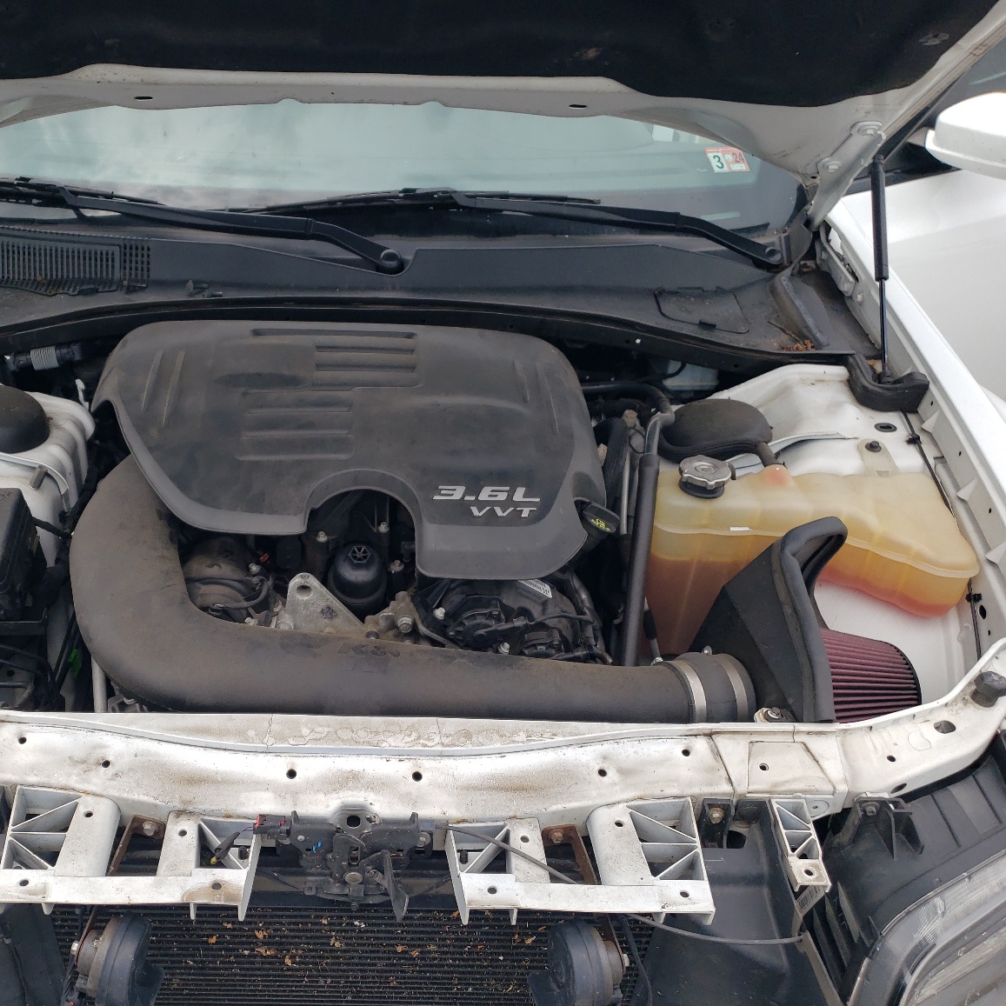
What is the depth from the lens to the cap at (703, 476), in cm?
126.3
